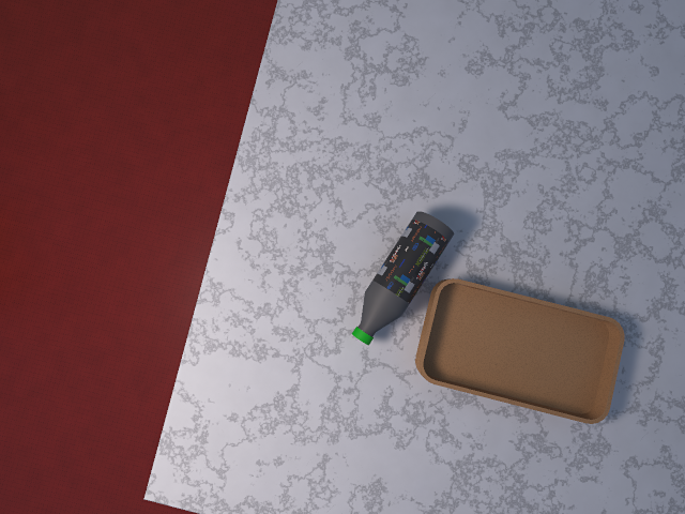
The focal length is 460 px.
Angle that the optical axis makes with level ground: 86 deg
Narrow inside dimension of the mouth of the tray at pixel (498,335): 14 centimeters
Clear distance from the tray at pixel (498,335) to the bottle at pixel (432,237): 2 centimeters
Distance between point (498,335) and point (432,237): 19 centimeters
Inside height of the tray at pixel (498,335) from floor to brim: 3 centimeters
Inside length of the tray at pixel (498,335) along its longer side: 27 centimeters
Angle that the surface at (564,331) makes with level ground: 0 deg
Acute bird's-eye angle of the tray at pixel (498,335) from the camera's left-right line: 14 deg
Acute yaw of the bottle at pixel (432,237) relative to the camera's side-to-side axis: 57 deg
